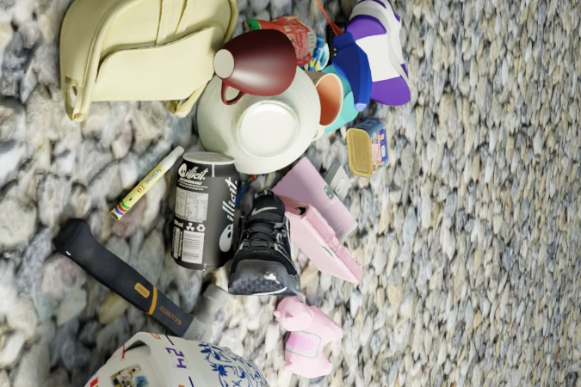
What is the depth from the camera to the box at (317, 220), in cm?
129.8
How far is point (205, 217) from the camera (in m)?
1.018
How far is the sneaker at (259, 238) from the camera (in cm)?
110.6
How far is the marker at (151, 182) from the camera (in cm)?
101.5
